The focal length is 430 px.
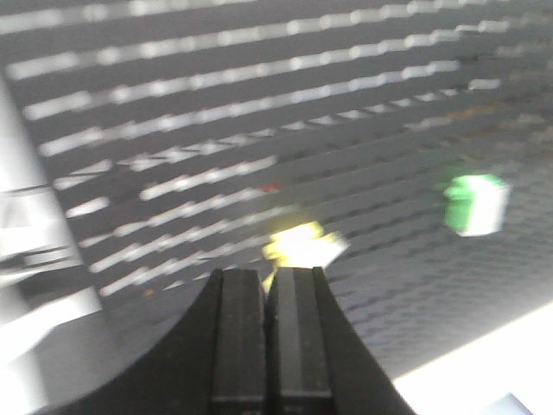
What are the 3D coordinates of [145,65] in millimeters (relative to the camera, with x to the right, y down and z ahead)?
(-51, -52, 181)

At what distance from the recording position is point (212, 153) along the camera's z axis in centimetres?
20.9

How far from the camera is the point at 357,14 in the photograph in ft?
0.67

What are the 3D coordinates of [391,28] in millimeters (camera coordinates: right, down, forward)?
(63, -80, 214)

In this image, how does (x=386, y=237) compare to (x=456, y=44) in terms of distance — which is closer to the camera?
(x=456, y=44)

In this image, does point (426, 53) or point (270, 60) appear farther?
point (426, 53)

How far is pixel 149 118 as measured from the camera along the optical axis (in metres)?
0.19

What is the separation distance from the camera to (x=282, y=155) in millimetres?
224

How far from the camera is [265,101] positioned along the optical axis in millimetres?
207

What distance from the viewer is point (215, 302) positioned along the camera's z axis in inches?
3.69

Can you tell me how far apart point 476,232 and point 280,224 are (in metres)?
0.14

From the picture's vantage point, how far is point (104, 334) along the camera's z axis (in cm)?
23.3

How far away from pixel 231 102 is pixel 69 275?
11.6 cm

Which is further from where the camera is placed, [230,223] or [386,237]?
[386,237]

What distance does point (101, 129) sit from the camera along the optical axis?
0.610 ft

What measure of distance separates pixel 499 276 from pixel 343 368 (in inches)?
12.87

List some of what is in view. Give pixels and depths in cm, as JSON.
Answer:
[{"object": "yellow switch", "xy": [302, 245], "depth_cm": 24.5}]

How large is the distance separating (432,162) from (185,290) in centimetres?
16.6
